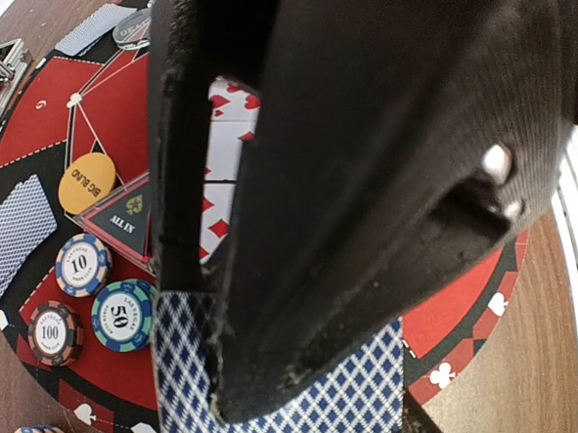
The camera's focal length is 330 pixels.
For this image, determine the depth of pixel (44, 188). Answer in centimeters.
20.4

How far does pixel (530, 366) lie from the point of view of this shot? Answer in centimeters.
15.9

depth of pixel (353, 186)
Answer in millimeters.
24

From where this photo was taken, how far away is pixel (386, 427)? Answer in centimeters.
6.2

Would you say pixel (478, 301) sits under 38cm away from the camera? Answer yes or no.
yes

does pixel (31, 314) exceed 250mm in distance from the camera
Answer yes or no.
no

